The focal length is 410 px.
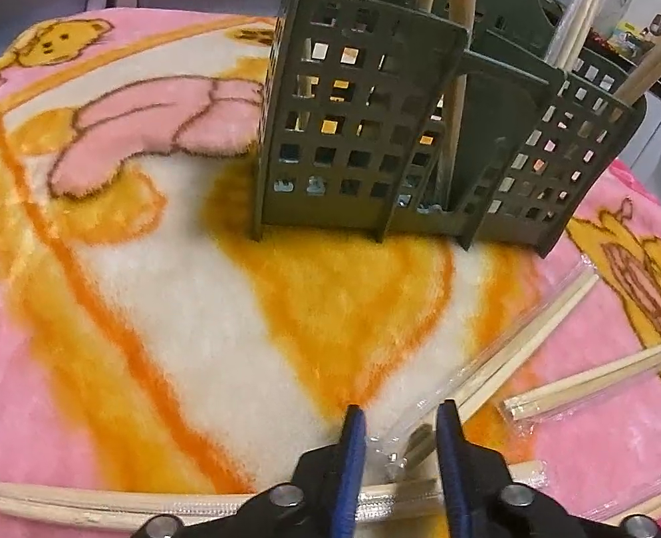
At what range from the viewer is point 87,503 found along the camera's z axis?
3.40 inches

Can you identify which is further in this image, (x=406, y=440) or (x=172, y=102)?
(x=172, y=102)

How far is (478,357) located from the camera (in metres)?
0.156

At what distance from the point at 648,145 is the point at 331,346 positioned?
1.662 m

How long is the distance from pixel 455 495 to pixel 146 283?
5.11 inches

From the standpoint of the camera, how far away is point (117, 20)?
41.3 cm

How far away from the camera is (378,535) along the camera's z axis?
0.329 ft

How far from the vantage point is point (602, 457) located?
0.131 m

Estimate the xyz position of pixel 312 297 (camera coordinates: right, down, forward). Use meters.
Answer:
(-0.007, 0.011, 0.161)

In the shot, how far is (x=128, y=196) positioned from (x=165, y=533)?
0.528ft

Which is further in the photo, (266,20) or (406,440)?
(266,20)

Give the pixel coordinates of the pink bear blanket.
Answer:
(63, 298)

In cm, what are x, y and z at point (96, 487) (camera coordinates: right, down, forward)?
(-7.1, 5.9, 9.3)

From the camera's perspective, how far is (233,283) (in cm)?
15.7

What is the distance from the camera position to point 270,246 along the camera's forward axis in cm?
17.6

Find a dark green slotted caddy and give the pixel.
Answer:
(396,118)

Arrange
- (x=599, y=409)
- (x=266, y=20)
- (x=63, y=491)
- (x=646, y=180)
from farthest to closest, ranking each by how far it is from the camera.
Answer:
1. (x=646, y=180)
2. (x=266, y=20)
3. (x=599, y=409)
4. (x=63, y=491)

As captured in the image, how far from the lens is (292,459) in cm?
11.3

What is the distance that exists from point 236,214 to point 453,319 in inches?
4.27
